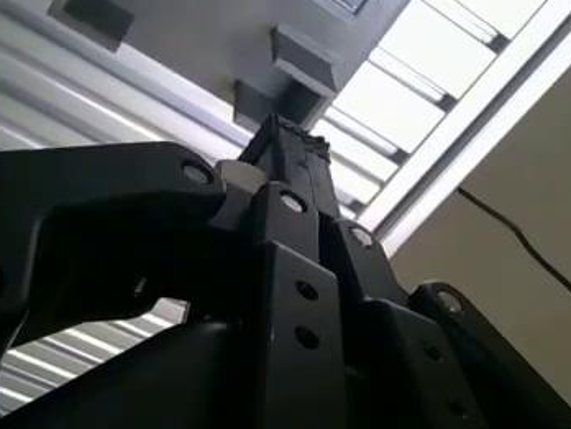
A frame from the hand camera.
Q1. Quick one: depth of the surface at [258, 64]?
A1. About 32.3 cm

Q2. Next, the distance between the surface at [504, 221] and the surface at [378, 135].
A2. About 108.7 cm

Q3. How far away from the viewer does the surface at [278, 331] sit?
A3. About 8.3 cm

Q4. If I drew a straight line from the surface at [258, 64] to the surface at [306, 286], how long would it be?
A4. About 24.3 cm

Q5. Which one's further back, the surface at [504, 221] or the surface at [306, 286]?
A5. The surface at [504, 221]

